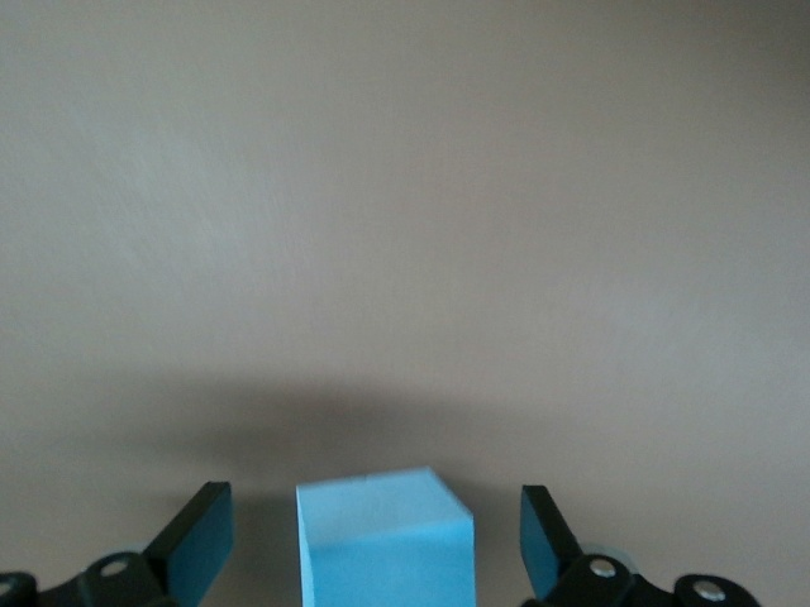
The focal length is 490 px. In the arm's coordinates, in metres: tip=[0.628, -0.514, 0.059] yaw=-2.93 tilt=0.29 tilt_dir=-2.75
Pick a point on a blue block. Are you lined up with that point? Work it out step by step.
Blue block: at (382, 538)
Where the gripper would land: (350, 444)
Gap right in the picture ≈ -0.001 m
Gap up in the picture ≈ -0.010 m
Picture right, in the arm's axes = (cos(yaw), sin(yaw)) = (cos(-2.93), sin(-2.93)) = (-0.978, -0.210)
Picture up, in the arm's axes = (-sin(yaw), cos(yaw)) = (0.210, -0.978)
Move = gap right * picture right + gap up * picture up = -0.001 * (-0.978, -0.210) + (-0.010) * (0.210, -0.978) = (-0.001, 0.010) m
New position = tip + move = (0.628, -0.514) + (-0.001, 0.010) = (0.627, -0.504) m
Length of the move = sqrt((-0.001)^2 + 0.010^2) = 0.010 m
Lined up (within 0.02 m)? 0.010 < 0.02, so yes
